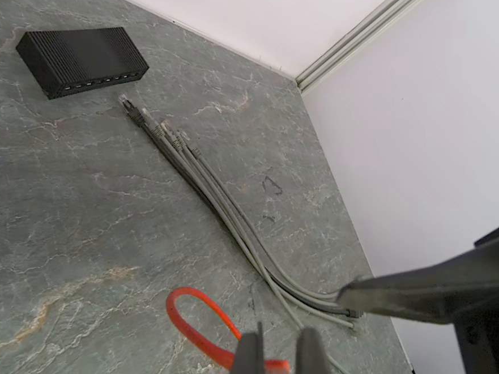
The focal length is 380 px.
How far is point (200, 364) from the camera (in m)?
0.393
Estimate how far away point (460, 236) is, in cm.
72.3
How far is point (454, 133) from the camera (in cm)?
76.2
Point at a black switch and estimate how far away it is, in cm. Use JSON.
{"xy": [81, 62], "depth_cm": 44.3}
